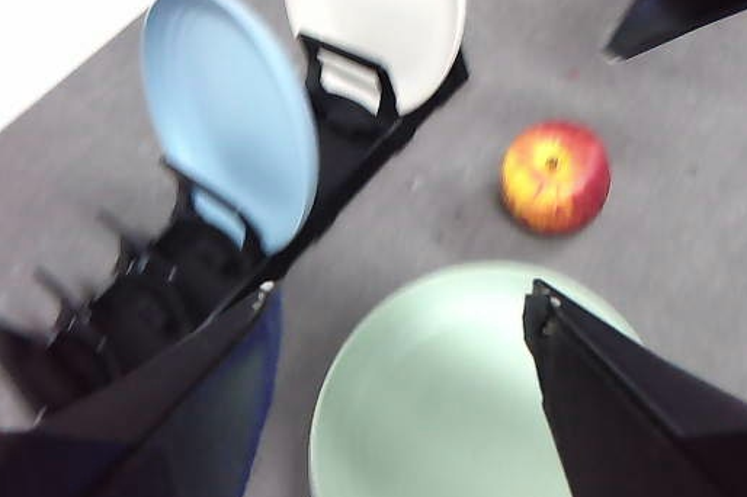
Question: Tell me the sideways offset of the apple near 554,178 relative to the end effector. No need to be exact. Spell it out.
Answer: Right by ninety-six millimetres.

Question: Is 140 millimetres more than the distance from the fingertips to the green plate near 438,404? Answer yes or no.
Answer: No.

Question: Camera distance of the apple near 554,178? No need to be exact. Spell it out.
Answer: Four hundred twenty-one millimetres.

